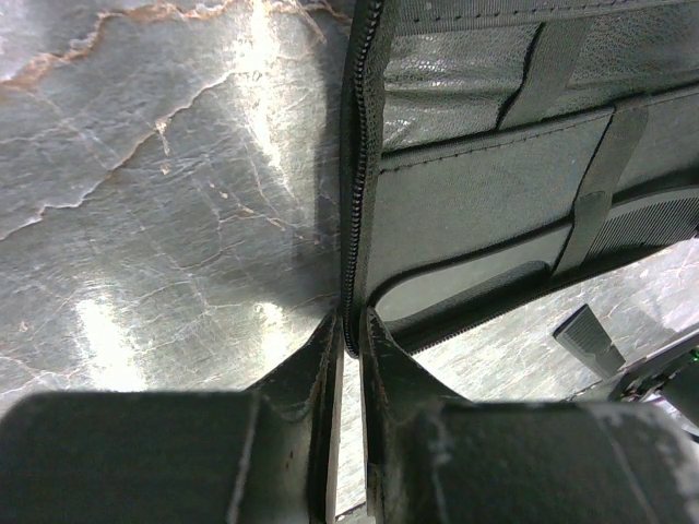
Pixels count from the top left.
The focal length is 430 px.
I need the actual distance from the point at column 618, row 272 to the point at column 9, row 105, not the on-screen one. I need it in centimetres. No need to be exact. 28 cm
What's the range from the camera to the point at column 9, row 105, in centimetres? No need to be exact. 7 cm
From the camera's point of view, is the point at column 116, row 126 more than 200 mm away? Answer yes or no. No
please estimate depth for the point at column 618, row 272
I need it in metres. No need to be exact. 0.25 m
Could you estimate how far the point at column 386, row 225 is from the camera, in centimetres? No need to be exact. 13 cm
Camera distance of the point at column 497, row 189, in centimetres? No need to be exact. 14 cm
